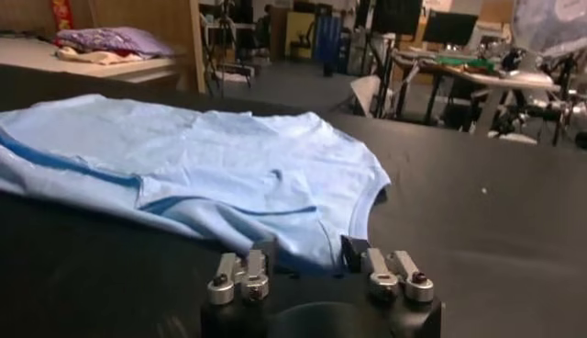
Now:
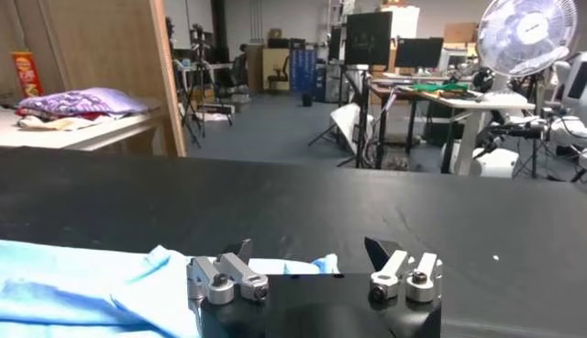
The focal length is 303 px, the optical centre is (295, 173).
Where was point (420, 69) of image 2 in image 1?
[449, 45]
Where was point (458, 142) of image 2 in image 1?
[474, 124]
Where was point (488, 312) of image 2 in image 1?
[467, 222]
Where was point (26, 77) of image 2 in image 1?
[59, 12]
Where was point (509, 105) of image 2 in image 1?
[533, 84]
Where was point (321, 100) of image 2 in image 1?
[342, 71]
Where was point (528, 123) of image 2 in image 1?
[550, 105]
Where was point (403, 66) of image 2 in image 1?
[431, 41]
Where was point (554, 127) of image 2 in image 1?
[575, 110]
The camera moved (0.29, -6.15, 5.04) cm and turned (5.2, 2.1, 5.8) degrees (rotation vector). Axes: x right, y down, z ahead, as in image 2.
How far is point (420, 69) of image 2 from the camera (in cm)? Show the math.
Match in image 1: (449, 45)
Lens distortion: small
Without the rotation = (449, 45) rotated by (-5.2, -2.1, -5.8) degrees = (419, 65)
Parallax in y = 65 - 69 = -4 px, too small to triangulate
Depth ~ 362.8 cm
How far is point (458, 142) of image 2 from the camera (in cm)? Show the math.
Match in image 1: (474, 124)
Lens distortion: small
Without the rotation = (474, 124) rotated by (-5.2, -2.1, -5.8) degrees = (453, 136)
Parallax in y = 136 - 142 = -6 px, too small to triangulate
Depth ~ 262.4 cm
